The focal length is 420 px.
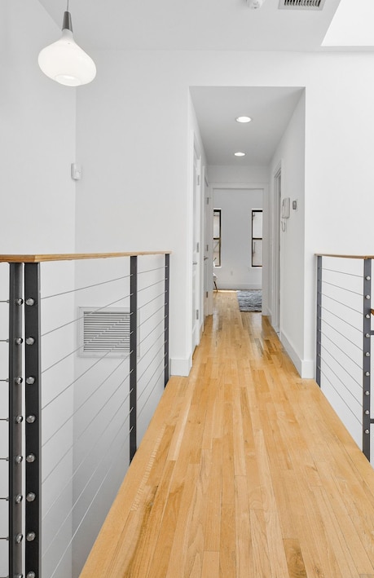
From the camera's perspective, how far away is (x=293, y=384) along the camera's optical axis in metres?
3.32

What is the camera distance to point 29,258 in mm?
1106

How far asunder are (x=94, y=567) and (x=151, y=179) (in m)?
2.67

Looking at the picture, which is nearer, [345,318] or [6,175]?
[6,175]

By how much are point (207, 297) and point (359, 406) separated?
3.59 metres

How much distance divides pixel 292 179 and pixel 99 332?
2298 mm

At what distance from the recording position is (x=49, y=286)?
3.15 metres

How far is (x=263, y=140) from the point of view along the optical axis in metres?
5.02

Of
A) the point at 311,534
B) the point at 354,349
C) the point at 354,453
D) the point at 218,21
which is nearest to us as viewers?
the point at 311,534

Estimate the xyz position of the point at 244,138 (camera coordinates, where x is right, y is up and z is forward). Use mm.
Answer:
(697, 1831, 4990)

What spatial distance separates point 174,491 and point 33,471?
0.92m

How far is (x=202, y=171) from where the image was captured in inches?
217

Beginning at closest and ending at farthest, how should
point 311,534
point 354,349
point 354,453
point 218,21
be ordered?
point 311,534 → point 354,453 → point 218,21 → point 354,349

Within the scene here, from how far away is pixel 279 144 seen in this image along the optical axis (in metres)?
5.06

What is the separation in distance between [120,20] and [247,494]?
308 cm

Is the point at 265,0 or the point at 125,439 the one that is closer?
the point at 265,0

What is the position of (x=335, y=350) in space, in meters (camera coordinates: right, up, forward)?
(1.21, -0.50, 3.39)

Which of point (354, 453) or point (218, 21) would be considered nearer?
point (354, 453)

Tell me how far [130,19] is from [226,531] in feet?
10.3

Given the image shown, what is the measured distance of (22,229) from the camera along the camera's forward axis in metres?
2.70

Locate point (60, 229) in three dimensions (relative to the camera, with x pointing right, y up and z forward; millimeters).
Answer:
(-962, 464, 3284)

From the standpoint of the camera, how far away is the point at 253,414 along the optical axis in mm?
2757

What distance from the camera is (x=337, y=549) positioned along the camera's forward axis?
61.3 inches
